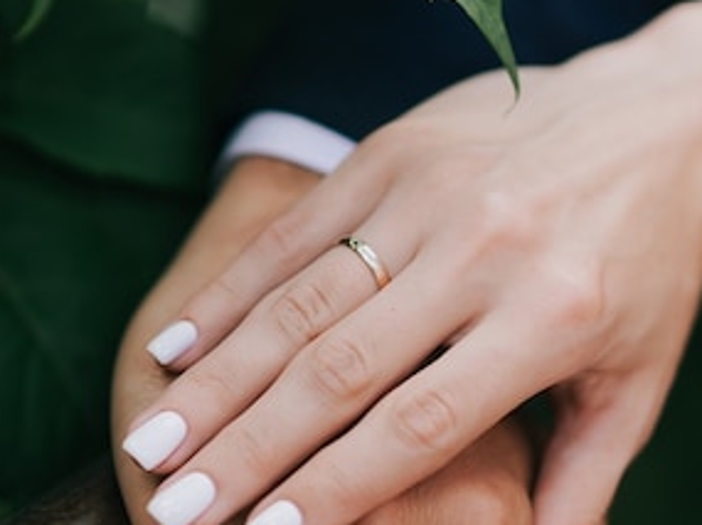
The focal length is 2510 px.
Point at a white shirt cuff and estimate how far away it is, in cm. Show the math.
Location: (286, 141)
Opposite edges: (227, 139), (353, 146)
Apparent size = √((353 − 227)² + (146 − 139)²) = 126 px
Physical size ≈ 3.2 cm
Distance = focal length × physical size ÷ apparent size = 2510 × 3.2 ÷ 126 = 63.7 cm
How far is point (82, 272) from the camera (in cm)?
60.3
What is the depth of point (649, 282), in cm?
60.1
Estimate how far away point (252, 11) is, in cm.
74.0
